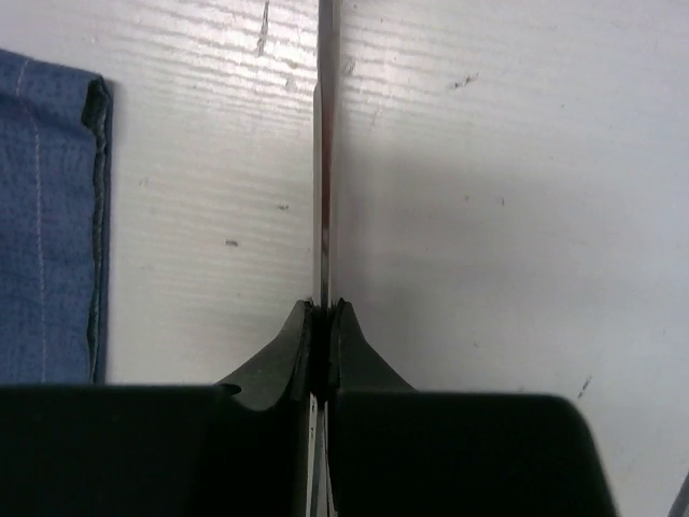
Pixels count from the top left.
From where this photo was taken, how far away is point 574,263? (Unit: meters) -> 0.148 m
how far is it point 341,116 to point 574,263
(Unit: meters) -> 0.096 m
How much distance lies between point 193,338 and point 624,108, point to point? (Unit: meters) -> 0.168 m
Find the depth of point 341,116. (Unit: meters) -> 0.135 m
how far away is point 193,338 from the camera in this shot
(Unit: meters) -> 0.157 m
